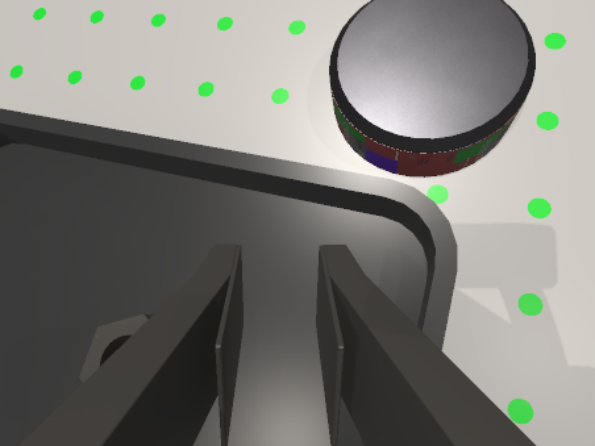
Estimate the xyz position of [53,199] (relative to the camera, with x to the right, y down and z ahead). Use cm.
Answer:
(-13.4, -1.3, 24.1)

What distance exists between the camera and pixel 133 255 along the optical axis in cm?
22.4

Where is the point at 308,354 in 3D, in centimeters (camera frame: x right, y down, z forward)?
(0.5, 5.8, 19.7)

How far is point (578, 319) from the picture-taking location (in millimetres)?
187

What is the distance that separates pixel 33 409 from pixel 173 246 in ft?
0.335

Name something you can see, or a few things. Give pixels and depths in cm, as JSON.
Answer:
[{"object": "can", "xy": [429, 76], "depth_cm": 19.0}, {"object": "tray", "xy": [103, 247], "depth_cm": 22.8}]

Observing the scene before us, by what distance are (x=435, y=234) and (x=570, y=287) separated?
0.218ft

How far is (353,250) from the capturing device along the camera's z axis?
0.678 ft

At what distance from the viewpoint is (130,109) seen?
25.3cm

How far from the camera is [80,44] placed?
273mm

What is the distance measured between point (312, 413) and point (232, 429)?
0.118ft

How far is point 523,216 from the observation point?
0.664 ft

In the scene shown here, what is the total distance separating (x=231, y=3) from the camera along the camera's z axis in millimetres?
263

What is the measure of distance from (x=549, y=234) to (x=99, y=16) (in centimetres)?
28.0

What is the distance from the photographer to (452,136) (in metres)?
0.181
